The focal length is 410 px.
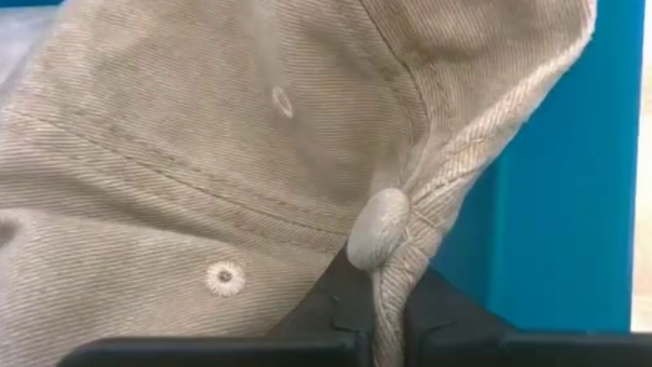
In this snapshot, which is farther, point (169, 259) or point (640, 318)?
point (640, 318)

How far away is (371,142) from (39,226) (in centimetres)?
8.1

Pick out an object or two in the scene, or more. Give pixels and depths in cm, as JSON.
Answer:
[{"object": "tan hat", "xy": [250, 144], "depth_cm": 11.3}]

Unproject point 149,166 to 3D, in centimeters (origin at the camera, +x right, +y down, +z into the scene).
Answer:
(-4.5, -0.4, 10.4)

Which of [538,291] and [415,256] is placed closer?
[415,256]

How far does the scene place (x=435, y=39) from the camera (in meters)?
0.09

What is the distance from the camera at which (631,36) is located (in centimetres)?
9.5

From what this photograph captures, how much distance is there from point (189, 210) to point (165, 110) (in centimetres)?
2.7

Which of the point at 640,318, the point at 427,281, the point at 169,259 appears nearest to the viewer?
the point at 427,281

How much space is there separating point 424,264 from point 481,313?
0.02 metres

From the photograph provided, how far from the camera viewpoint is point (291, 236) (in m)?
0.12

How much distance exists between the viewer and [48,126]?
94mm

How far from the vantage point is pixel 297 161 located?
115 mm

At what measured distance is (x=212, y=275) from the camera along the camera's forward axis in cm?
10.5

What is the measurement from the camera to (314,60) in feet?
0.33

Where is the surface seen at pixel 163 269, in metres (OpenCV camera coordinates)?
(-0.040, 0.021, 0.101)

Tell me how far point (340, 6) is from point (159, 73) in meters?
0.05

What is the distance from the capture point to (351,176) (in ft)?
0.37
